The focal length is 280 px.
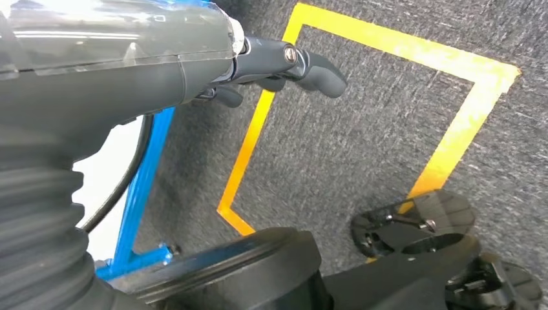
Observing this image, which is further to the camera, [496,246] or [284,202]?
[284,202]

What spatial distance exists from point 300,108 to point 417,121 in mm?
298

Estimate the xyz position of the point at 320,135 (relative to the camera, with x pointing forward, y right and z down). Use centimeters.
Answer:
(73.1, 12.0, -5.6)

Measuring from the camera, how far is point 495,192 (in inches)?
20.57

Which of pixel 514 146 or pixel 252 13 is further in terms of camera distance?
pixel 252 13

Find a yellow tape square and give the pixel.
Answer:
(478, 109)

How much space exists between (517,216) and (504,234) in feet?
0.136

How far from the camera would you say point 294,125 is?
77.9 centimetres

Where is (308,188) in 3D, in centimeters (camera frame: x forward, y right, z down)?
(75.5, 9.1, 8.6)

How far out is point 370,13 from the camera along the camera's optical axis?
0.650 m

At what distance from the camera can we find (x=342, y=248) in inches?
27.58

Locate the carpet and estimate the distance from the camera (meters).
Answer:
(362, 128), 0.666 meters

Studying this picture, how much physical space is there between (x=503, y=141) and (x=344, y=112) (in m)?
0.323

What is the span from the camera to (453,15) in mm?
553

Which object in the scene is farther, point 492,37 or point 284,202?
point 284,202

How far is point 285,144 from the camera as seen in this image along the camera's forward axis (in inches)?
31.38

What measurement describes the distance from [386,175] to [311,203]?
210 mm

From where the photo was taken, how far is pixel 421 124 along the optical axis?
59.3cm

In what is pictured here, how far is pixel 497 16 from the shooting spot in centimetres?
51.3
